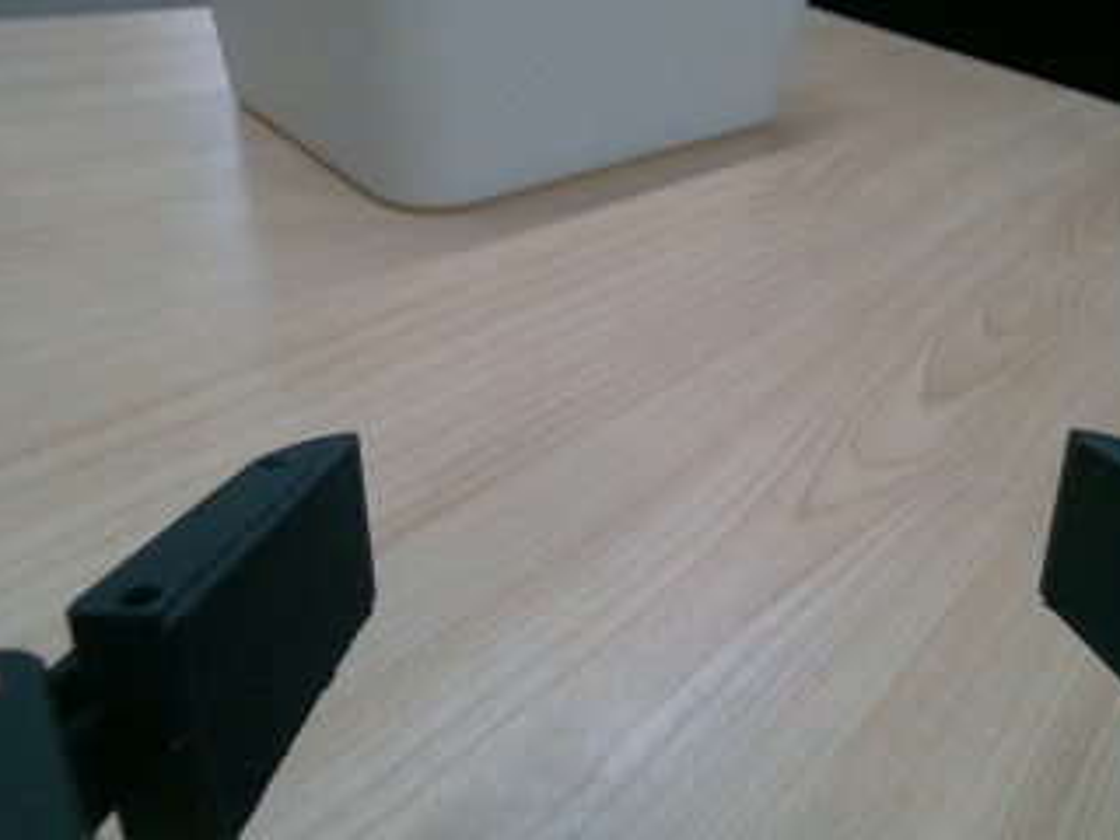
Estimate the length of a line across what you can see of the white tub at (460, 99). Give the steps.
Physical size ≈ 25.2 cm
Edge pixels: (243, 103), (775, 103)
Size in the image = 775 − 243 = 532 px
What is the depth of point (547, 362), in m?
0.224
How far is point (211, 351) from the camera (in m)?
0.208
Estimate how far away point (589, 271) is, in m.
0.268
